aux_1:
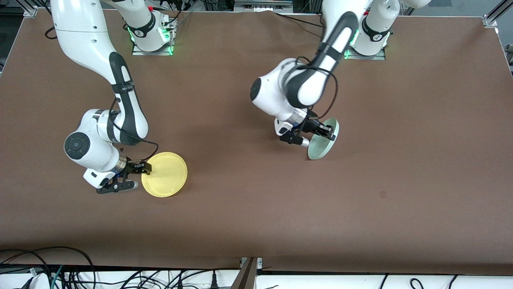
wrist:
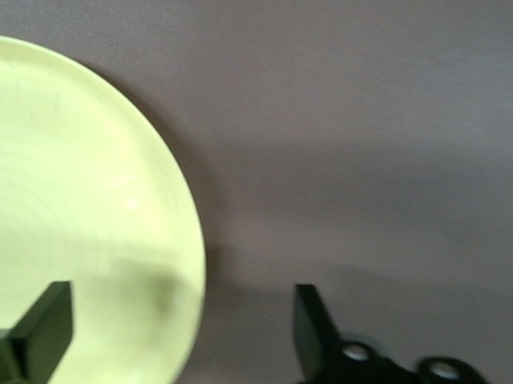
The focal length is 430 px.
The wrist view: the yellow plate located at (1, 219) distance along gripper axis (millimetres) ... 28
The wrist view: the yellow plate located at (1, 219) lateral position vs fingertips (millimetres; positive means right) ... -83
